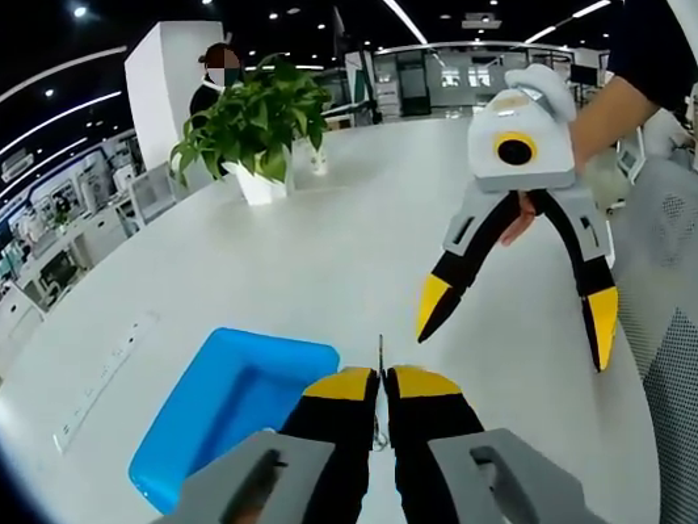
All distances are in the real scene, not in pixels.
How far is it from the spot at pixel [186, 163] over to the spot at pixel [507, 217]? Use a full sentence.
Answer:
As the crow flies, the spot at pixel [186, 163] to the spot at pixel [507, 217] is 0.573 meters.
How far is it from the spot at pixel [453, 82] over to the spot at pixel [423, 307]? Use a full sentence.
Answer:
As the crow flies, the spot at pixel [453, 82] to the spot at pixel [423, 307] is 6.273 meters.
How far is it from the spot at pixel [389, 277] over to the spot at pixel [211, 351]? Use a full sentence.
Answer:
As the crow flies, the spot at pixel [389, 277] to the spot at pixel [211, 351] is 0.207 meters.
Guess how far the spot at pixel [389, 277] is from the lens. Use a full sentence.
Answer:
The depth of the spot at pixel [389, 277] is 0.320 meters.
Find the depth of the spot at pixel [186, 163]. Use a full sentence.
Answer:
The camera is separated from the spot at pixel [186, 163] by 0.480 meters.
Report the depth value at the spot at pixel [453, 82]. Use a full sentence.
Answer:
The estimated depth of the spot at pixel [453, 82] from the camera is 4.682 meters.
